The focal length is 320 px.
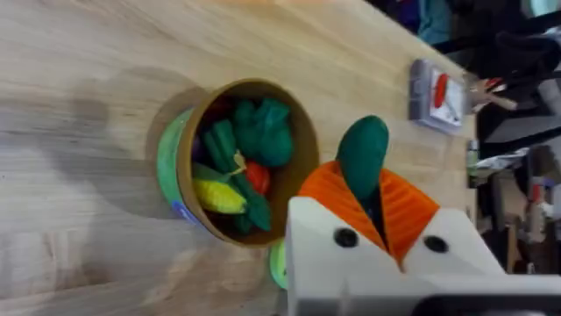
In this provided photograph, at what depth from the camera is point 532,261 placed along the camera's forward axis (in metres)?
1.76

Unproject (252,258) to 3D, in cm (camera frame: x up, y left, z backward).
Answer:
(-11.3, 3.0, -37.1)

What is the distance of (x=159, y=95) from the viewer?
305mm

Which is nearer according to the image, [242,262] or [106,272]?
[106,272]

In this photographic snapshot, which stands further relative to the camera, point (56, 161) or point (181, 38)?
point (181, 38)

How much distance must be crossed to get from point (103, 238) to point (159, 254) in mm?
52

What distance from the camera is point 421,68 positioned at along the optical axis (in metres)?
0.62

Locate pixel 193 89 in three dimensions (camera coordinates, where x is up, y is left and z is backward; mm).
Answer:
(74, 87, -329)

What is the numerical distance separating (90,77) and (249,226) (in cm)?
18.2

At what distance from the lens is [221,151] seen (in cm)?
26.4

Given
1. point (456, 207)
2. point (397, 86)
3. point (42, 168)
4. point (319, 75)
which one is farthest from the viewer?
point (456, 207)

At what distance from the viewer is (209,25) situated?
1.128 ft

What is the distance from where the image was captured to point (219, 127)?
262 millimetres

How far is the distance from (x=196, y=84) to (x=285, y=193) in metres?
0.14

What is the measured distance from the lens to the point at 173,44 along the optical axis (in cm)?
31.6

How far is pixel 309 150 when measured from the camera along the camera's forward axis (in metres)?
0.31

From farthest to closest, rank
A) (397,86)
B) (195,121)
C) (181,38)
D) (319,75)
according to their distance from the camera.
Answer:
1. (397,86)
2. (319,75)
3. (181,38)
4. (195,121)

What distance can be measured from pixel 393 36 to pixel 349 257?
0.60 m

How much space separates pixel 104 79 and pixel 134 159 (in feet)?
0.24

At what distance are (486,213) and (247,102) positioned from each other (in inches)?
52.71

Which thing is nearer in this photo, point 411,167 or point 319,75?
point 319,75

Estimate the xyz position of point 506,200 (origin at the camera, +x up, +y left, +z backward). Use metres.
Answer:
(-0.170, -0.986, -1.379)

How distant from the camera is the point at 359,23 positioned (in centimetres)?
53.1
